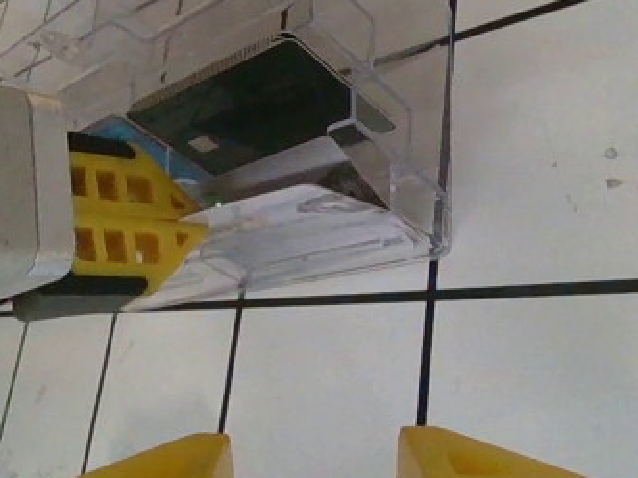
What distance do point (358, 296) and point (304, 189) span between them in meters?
0.053

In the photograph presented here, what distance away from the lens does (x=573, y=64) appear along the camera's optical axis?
9.77 inches

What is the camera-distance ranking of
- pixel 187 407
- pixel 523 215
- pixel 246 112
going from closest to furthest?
pixel 523 215 < pixel 246 112 < pixel 187 407

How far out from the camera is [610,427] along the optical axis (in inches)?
8.29

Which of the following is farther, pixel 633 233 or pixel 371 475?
pixel 371 475

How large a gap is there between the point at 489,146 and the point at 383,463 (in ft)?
0.370

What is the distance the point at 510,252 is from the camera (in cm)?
24.6

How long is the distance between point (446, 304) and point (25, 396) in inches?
11.29

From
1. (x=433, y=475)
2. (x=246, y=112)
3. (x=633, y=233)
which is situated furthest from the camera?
(x=246, y=112)

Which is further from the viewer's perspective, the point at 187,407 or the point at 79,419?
the point at 79,419

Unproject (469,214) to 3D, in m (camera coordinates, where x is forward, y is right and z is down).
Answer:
(0.261, 0.051, -0.009)

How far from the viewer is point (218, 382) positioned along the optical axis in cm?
32.6

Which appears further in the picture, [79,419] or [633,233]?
[79,419]

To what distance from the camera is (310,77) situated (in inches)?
9.57

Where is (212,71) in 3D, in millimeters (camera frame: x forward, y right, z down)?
(252, -36, -56)

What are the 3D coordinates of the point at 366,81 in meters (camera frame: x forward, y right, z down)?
(0.246, 0.015, -0.051)

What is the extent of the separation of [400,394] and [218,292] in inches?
4.43

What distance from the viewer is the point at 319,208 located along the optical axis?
263 millimetres

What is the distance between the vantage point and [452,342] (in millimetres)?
252

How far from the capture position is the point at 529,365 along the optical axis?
231 millimetres

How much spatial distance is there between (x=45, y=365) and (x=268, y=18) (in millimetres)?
280

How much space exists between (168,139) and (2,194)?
0.467 ft

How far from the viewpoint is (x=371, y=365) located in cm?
27.2
